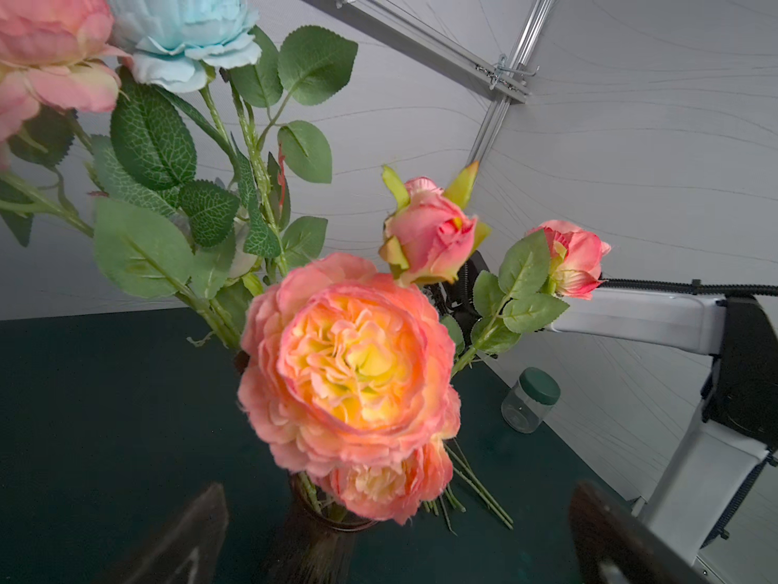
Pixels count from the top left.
the vase camera range: 12.7 inches
the coral bloom at pixel (x=347, y=395) grasp width: 3.4 inches
the green-lidded jar max extent: 5.1 inches
the green-lidded jar observed depth: 27.8 inches
